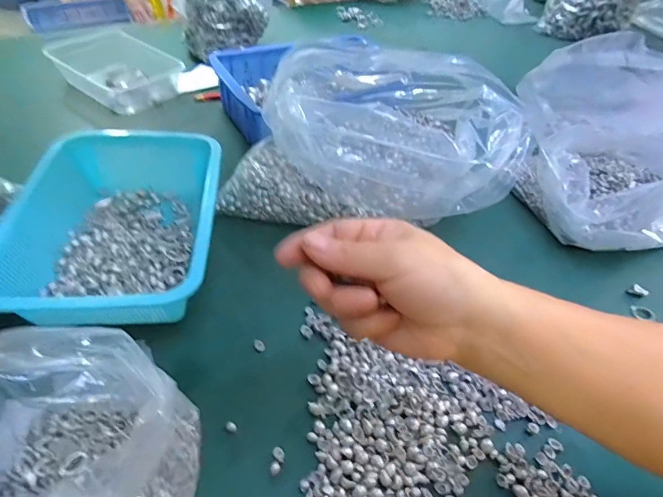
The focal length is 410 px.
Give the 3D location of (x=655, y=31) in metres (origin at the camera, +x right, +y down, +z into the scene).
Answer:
(0.869, -0.582, 1.139)

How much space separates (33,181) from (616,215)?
2.190 feet

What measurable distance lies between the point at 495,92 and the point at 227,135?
410 mm

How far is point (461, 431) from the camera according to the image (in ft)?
1.157

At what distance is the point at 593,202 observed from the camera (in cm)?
50.6

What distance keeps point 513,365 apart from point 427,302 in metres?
0.061

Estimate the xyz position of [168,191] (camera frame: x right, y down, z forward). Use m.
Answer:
(-0.214, -0.075, 0.533)

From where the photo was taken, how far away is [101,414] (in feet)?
0.991

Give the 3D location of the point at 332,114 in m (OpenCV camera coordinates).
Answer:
(0.001, -0.135, 0.415)

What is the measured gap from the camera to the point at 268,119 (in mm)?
458

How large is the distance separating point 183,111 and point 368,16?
618 mm

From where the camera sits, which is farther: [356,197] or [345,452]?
[356,197]

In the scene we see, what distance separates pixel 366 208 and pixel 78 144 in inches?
13.58

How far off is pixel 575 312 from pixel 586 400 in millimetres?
48

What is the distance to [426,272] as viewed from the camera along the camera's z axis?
0.220 m

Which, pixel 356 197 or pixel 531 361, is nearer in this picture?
pixel 531 361

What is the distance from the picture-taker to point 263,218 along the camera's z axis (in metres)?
0.511

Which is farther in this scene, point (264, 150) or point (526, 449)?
point (264, 150)

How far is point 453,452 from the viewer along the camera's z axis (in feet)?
1.116

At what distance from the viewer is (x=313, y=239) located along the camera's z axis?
0.236 m

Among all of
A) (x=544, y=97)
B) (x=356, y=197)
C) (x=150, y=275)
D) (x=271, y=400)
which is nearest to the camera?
(x=271, y=400)

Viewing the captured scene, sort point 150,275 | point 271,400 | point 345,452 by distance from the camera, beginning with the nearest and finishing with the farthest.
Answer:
1. point 345,452
2. point 271,400
3. point 150,275

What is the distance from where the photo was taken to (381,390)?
368 millimetres
